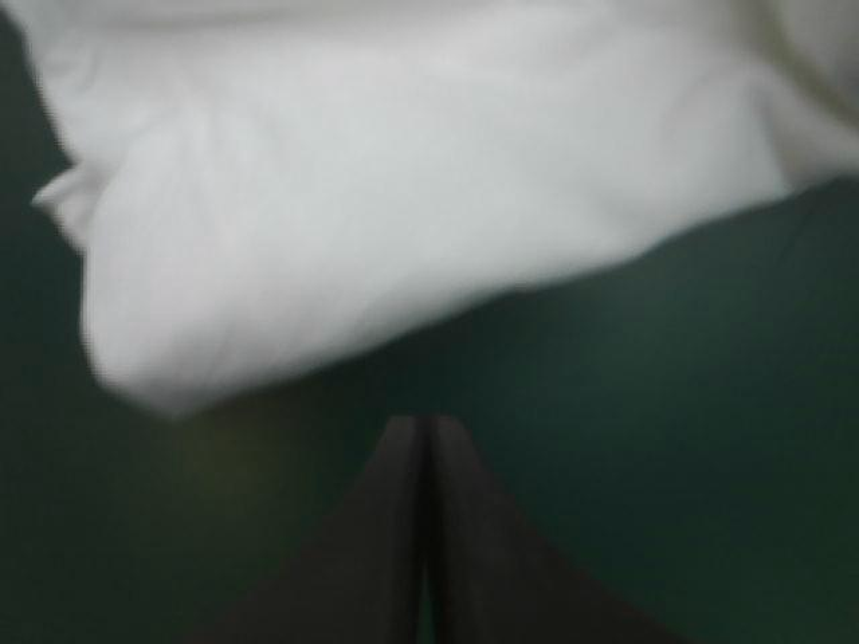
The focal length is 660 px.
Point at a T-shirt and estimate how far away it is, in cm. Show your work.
Position in the image: (404, 201)
Edges: (44, 207), (745, 207)
Span in pixels = 745 - 44 = 701 px
True span ~ 23.3 cm
Depth = focal length * true span / span in pixels = 660 * 23.3 / 701 = 21.9 cm
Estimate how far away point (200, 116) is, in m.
0.226
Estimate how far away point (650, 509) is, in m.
0.231
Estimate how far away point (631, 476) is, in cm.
23.0
